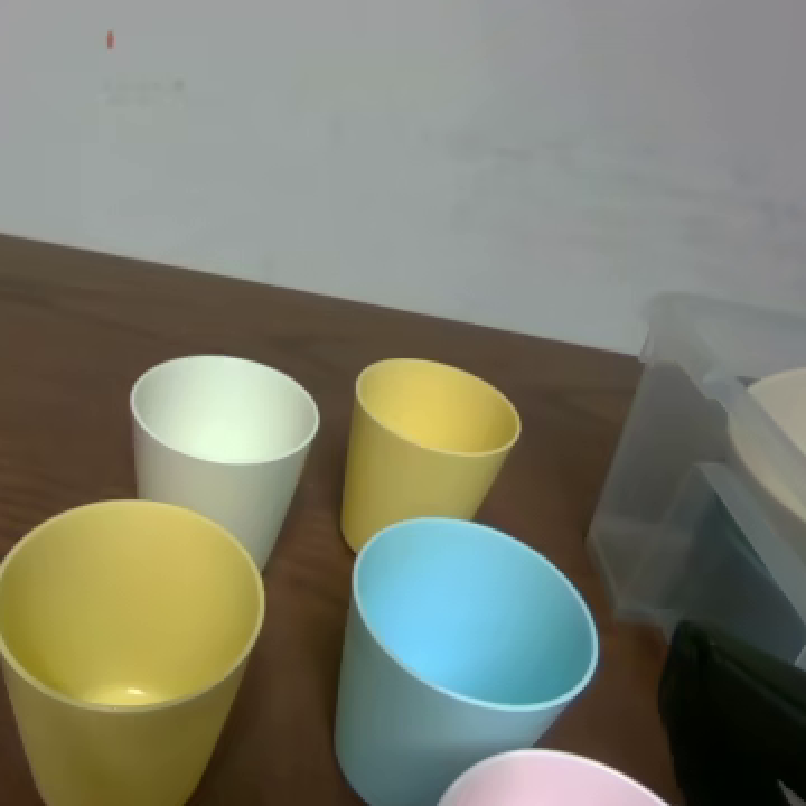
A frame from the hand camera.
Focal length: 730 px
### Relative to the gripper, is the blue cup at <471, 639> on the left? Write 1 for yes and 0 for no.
0

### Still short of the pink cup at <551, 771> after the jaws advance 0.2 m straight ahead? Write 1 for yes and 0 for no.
0

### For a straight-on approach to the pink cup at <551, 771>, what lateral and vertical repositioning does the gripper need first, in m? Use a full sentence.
To aim the arm at the pink cup at <551, 771>, jog it 0.071 m to the right and 0.109 m down.

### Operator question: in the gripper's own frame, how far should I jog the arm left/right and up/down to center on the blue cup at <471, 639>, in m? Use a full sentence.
It's 0.064 m to the right and 0.126 m down in the gripper's frame.

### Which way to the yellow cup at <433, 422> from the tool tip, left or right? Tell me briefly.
The yellow cup at <433, 422> lies to the gripper's right.

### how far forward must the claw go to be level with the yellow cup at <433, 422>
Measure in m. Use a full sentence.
The approach depth from the fingertips to the yellow cup at <433, 422> is about 0.248 m.

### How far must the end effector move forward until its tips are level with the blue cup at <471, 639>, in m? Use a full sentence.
In the pointing direction, the distance still to close between the jaws and the blue cup at <471, 639> is 0.134 m.

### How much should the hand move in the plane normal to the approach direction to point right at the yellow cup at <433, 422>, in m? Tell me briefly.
Move 0.066 m to the right and 0.093 m down.

